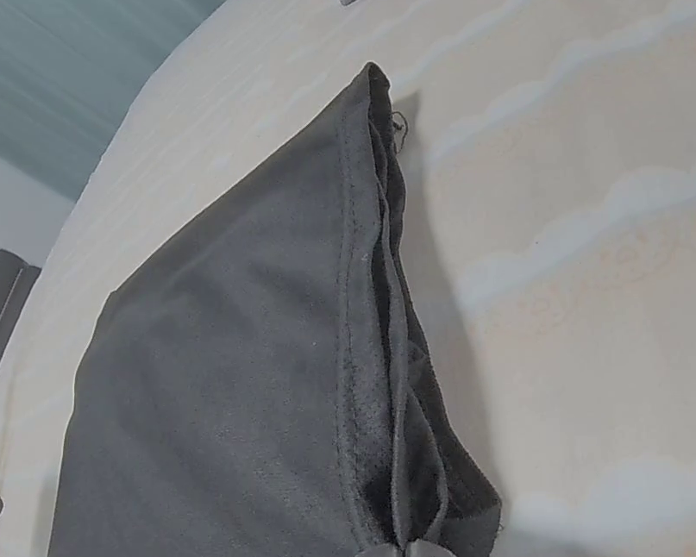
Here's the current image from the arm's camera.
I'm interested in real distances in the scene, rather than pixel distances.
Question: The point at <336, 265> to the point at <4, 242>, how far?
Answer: About 2.676 m

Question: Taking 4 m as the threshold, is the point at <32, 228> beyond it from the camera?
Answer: No

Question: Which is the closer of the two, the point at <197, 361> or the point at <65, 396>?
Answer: The point at <197, 361>

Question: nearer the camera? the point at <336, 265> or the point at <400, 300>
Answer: The point at <400, 300>

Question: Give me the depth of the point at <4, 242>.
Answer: About 2.098 m

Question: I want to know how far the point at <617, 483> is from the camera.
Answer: About 0.083 m

